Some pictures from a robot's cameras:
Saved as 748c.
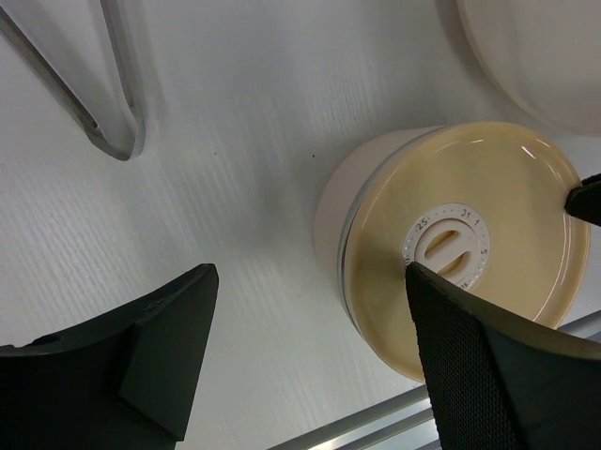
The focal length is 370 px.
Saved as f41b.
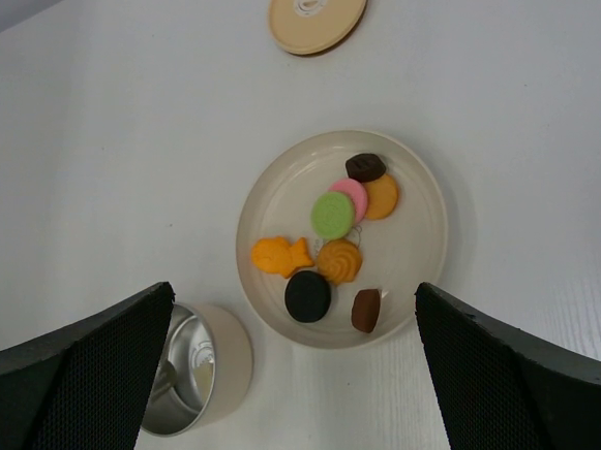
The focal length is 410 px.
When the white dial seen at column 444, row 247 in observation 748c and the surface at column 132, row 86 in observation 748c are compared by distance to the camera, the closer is the white dial seen at column 444, row 247 in observation 748c.
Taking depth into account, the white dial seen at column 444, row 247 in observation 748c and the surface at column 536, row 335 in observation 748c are 8 cm apart.
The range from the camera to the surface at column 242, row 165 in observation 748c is 20 cm.
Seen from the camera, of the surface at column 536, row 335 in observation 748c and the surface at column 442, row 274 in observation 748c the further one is the surface at column 442, row 274 in observation 748c.
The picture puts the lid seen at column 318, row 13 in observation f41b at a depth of 44 cm.
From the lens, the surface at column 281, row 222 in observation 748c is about 21 cm away.
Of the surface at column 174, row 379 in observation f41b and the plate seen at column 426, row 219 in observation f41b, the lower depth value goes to the plate seen at column 426, row 219 in observation f41b.
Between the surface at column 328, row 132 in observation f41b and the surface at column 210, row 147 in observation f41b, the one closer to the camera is the surface at column 328, row 132 in observation f41b.
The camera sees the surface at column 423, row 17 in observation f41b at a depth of 39 cm.
